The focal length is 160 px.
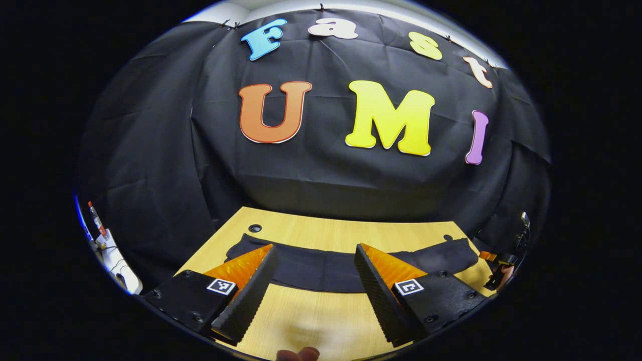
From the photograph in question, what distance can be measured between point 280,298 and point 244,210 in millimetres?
512

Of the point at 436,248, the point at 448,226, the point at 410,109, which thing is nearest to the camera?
the point at 436,248

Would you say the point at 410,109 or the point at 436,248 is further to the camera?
the point at 410,109

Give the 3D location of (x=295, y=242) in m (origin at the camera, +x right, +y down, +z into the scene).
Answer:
(-0.084, 0.227, 0.514)

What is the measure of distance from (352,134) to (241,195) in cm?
61.2

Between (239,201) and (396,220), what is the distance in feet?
2.587

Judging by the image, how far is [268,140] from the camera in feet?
1.971

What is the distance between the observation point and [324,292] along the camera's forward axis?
318 mm

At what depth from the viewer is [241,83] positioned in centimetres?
52.7

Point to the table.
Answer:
(311,316)

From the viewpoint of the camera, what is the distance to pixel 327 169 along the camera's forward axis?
24.10 inches

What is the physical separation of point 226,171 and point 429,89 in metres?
0.993

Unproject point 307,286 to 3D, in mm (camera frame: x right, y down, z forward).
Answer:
(-32, 295, 332)

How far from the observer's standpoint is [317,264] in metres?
0.412

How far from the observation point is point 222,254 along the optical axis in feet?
1.295

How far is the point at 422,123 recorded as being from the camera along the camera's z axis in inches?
19.19

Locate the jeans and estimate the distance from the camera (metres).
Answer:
(346, 263), 0.420 metres

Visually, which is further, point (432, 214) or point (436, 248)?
point (432, 214)

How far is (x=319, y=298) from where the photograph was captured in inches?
11.72
